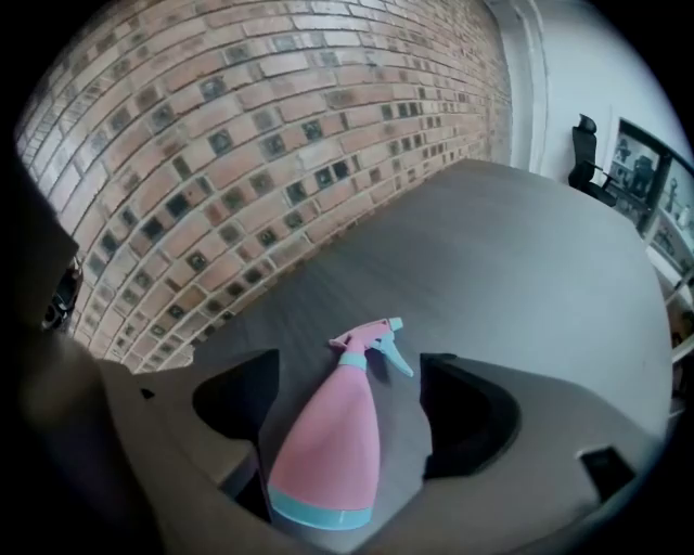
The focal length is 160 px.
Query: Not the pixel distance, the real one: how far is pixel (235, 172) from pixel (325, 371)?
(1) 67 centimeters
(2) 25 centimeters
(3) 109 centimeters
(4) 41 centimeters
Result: (4) 41 centimeters
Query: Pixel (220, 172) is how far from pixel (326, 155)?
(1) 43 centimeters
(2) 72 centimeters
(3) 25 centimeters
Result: (3) 25 centimeters
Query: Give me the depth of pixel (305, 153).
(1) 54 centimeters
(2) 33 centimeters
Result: (2) 33 centimeters
